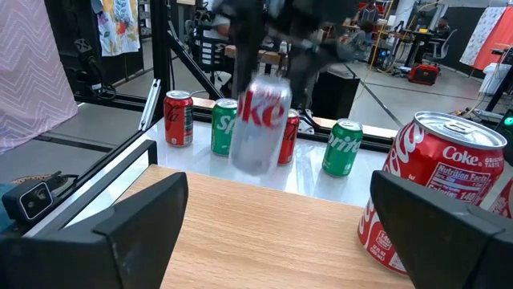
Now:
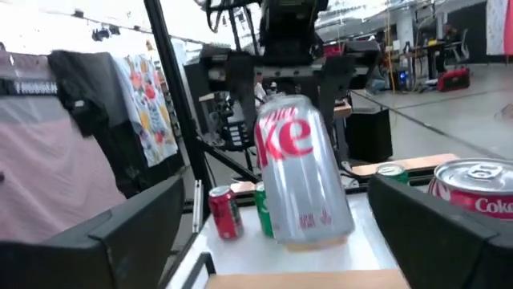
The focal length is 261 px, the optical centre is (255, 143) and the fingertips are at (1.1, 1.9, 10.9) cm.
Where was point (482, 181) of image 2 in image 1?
[455, 133]
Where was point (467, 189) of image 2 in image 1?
[441, 134]
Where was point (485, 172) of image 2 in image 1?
[459, 128]
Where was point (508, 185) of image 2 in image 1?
[476, 142]
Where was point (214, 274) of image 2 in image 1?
[155, 164]
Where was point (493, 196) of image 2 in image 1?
[462, 146]
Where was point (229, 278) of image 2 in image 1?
[169, 171]
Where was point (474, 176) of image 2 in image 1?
[450, 128]
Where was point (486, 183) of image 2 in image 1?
[459, 135]
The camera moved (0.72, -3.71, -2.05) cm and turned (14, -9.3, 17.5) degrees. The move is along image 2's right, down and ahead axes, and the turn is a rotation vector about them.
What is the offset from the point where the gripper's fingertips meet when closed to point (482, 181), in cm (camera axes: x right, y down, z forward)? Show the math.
In image 1: (455, 133)
Lens distortion: small
With the camera's turn undone = (455, 133) rotated by (-14, 9.3, -17.5) degrees = (525, 124)
Disparity in y = 124 − 181 = -57 px
Pixels from centre = 124 − 143 = -19 px
Depth = (focal length × move down − pixels from centre × move ahead) ÷ disparity = (261 × (-3.71) − (-19) × (-2.05)) ÷ (-57) = (-968.31 − 38.95) ÷ (-57) = -1007.26 ÷ (-57) = 17.7 cm
Right of the camera ≈ 15.6 cm
Down from the camera ≈ 2.7 cm
Offset = (right, down, depth) − fingertips = (15.6, 2.7, 17.7) − (1.1, 1.9, 10.9) = (14.5, 0.8, 6.8) cm
Between the fingers? no
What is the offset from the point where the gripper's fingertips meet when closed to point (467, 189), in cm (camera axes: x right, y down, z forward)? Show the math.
In image 1: (441, 134)
Lens distortion: small
With the camera's turn undone = (441, 134) rotated by (-14, 9.3, -17.5) degrees = (509, 130)
Disparity in y = 130 − 189 = -59 px
Pixels from centre = 130 − 143 = -13 px
Depth = (focal length × move down − pixels from centre × move ahead) ÷ disparity = (261 × (-3.71) − (-13) × (-2.05)) ÷ (-59) = (-968.31 − 26.65) ÷ (-59) = -994.96 ÷ (-59) = 16.9 cm
Right of the camera ≈ 13.9 cm
Down from the camera ≈ 3.0 cm
Offset = (right, down, depth) − fingertips = (13.9, 3.0, 16.9) − (1.1, 1.9, 10.9) = (12.8, 1.1, 6.0) cm
Between the fingers? no
